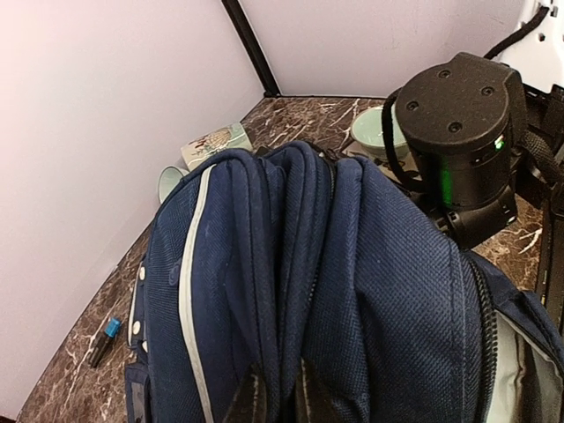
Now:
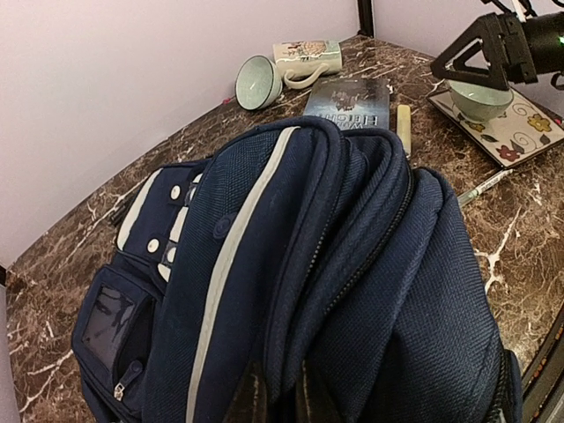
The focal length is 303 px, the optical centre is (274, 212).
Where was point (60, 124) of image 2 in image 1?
[16, 284]
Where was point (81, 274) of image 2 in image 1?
[81, 418]
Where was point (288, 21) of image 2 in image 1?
[191, 114]
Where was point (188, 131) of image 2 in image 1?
[131, 257]
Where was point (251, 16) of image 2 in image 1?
[154, 124]
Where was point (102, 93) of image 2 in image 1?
[43, 246]
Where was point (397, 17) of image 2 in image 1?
[294, 67]
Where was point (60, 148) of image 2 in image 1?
[24, 305]
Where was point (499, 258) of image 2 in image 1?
hidden
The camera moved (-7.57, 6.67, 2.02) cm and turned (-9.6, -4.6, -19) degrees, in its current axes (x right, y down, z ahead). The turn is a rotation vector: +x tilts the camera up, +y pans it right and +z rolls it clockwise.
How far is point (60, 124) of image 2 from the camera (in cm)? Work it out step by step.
Match in image 1: (16, 284)
Lens distortion: too large to triangulate
Depth ≈ 47.0 cm
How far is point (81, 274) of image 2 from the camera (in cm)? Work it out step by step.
Match in image 1: (81, 418)
Lens distortion: too large to triangulate
Depth ≈ 43.1 cm
